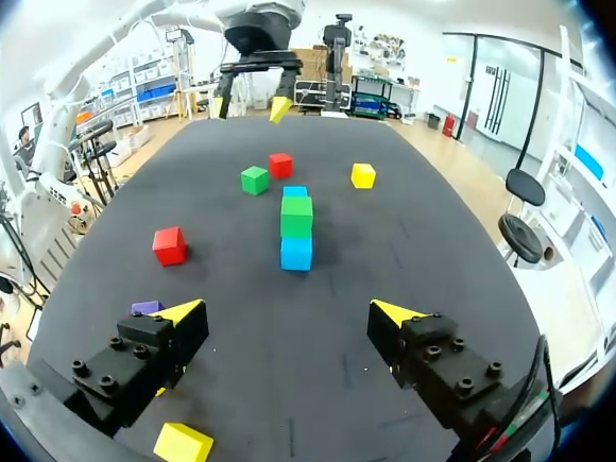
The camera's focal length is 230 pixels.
Between the surface at column 346, row 357 and the surface at column 328, row 89, the greater distance from the camera belongs to the surface at column 328, row 89.
The depth at the surface at column 194, row 62 is 2.90 m.
The distance of the surface at column 441, row 107 from the surface at column 210, row 159 is about 5.07 m.
